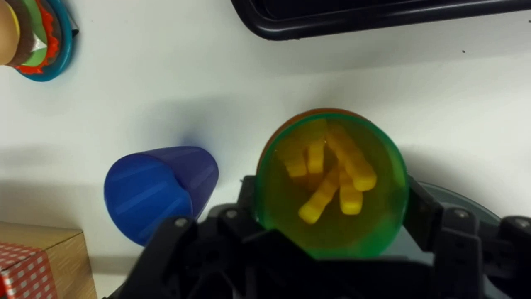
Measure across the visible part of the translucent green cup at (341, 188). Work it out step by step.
Physical size ≈ 8.0 cm
Opposite edges: (266, 144), (401, 224)
Size in pixels = √((401 − 266)² + (224 − 144)²) = 157 px
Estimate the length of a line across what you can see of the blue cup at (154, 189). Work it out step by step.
Physical size ≈ 9.8 cm
Opposite edges: (109, 213), (213, 159)
Size in pixels = √((213 − 109)² + (213 − 159)²) = 117 px
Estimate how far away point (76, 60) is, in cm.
31.2
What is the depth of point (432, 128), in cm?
24.5
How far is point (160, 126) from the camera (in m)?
0.31
